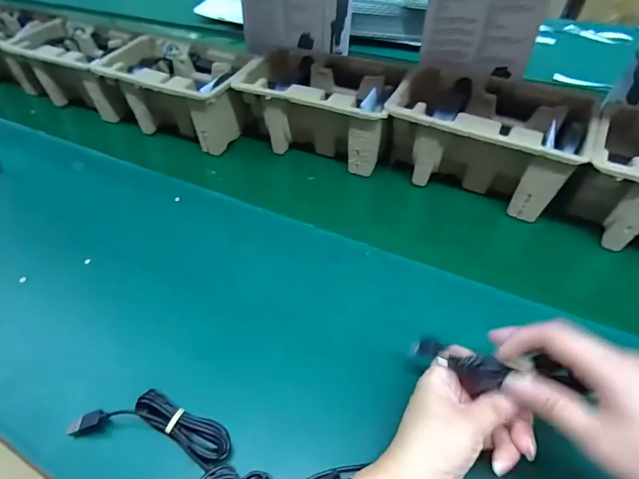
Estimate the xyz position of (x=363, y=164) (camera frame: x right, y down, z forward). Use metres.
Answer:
(0.060, -0.105, 0.557)

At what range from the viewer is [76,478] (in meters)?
0.306

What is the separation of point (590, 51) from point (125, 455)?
1.078 m

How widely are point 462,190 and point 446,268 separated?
114 mm

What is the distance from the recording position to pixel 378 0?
32.47 inches

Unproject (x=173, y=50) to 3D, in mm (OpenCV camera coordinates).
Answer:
(-238, -308, 617)

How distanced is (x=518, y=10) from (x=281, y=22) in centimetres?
34.6

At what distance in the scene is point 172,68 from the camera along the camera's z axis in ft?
2.067

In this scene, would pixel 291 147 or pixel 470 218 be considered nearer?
pixel 470 218

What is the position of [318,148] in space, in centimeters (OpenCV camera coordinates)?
(-0.3, -14.0, 60.3)

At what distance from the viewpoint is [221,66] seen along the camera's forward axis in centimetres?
58.4

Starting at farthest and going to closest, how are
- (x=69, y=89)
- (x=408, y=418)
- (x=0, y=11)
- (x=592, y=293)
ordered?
1. (x=0, y=11)
2. (x=69, y=89)
3. (x=592, y=293)
4. (x=408, y=418)

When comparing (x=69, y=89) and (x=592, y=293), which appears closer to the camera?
(x=592, y=293)

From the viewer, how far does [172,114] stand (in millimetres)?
596

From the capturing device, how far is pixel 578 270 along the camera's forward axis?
509 mm

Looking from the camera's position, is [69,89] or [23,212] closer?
[23,212]

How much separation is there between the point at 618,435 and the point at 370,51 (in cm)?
83.8

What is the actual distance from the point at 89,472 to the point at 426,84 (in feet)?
1.902

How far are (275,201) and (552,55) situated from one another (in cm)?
73.6

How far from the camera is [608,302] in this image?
0.501 m

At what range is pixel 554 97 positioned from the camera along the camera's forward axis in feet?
1.697

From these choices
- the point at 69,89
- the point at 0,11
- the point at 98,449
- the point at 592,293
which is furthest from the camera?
the point at 0,11

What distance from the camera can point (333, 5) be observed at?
633 mm
